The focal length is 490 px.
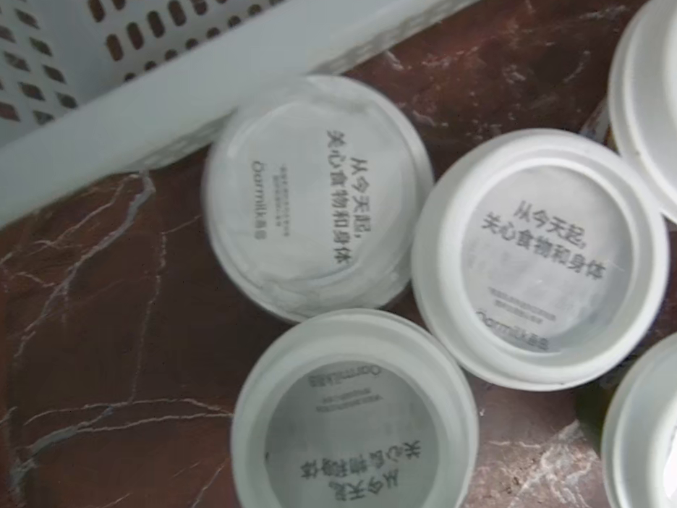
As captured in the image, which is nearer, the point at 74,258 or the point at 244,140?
the point at 244,140

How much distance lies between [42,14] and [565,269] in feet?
0.704

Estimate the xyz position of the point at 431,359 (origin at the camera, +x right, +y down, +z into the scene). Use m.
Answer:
(0.026, 0.028, 0.131)

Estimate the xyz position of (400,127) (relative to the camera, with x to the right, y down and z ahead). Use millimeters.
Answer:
(20, -36, 155)

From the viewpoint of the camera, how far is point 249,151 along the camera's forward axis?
0.162 m

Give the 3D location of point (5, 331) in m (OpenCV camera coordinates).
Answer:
(-0.138, 0.033, 0.231)

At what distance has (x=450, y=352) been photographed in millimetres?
135

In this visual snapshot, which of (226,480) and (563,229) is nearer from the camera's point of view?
(563,229)

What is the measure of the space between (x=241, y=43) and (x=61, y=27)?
145mm

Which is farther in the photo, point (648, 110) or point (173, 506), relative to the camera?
point (173, 506)

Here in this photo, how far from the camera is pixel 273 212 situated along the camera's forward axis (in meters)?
0.160

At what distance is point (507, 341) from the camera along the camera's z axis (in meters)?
0.134

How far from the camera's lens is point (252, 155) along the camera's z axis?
162 mm

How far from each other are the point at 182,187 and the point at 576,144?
16.1cm

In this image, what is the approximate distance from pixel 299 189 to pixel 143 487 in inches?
5.74

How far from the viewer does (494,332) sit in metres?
0.135

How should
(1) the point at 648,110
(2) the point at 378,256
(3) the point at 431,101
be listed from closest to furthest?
(1) the point at 648,110 < (2) the point at 378,256 < (3) the point at 431,101

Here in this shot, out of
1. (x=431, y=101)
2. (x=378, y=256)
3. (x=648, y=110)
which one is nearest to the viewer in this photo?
(x=648, y=110)

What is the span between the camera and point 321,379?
137 millimetres

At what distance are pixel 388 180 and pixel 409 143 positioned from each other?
0.012 m

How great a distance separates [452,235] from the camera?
131mm

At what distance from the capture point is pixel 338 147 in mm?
158

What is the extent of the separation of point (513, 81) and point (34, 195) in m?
0.175
